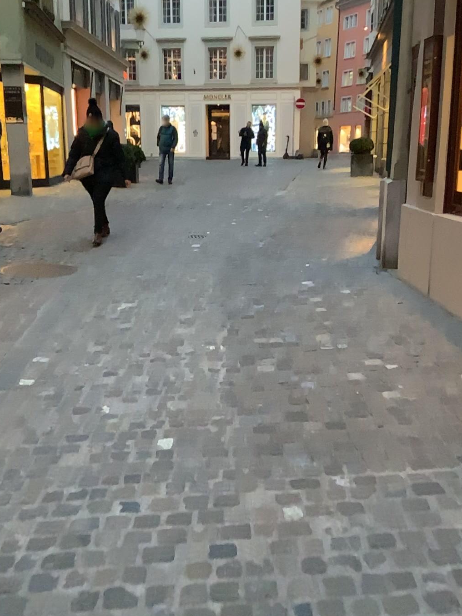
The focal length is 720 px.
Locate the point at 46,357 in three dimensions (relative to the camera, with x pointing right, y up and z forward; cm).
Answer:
(-109, -29, 425)

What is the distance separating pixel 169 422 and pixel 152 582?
47.6 inches

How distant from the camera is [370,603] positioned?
6.43 feet

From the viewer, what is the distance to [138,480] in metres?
2.71

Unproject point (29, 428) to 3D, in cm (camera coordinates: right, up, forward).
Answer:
(-90, -54, 321)

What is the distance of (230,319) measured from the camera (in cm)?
490

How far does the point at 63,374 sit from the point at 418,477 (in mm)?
2073

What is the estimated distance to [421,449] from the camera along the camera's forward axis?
289 cm

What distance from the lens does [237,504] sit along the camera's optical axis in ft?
8.25

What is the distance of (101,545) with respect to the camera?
228 cm

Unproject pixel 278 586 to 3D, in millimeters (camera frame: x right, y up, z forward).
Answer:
(135, -792, 2046)

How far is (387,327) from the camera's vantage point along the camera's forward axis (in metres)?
4.60

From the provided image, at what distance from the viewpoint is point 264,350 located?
4.24 meters

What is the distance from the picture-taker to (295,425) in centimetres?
318
